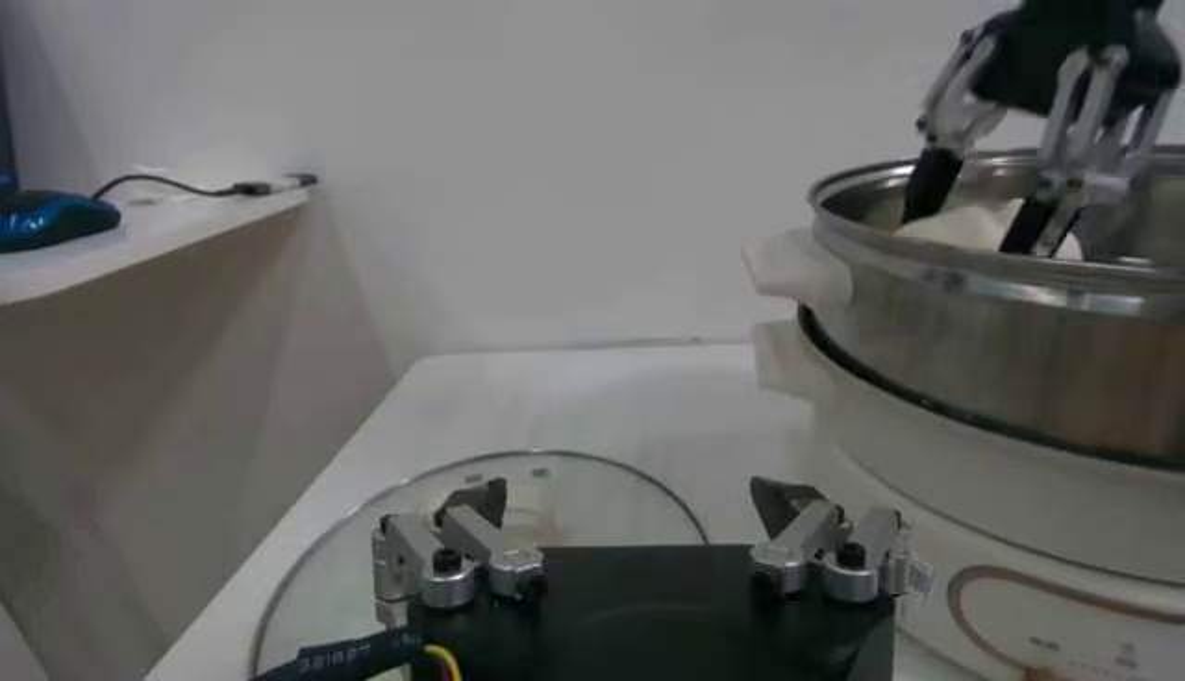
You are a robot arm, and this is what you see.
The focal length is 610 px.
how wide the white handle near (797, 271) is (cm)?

4.2 cm

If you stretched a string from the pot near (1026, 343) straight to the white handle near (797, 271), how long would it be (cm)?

10.5 cm

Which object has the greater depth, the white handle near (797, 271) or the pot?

the white handle

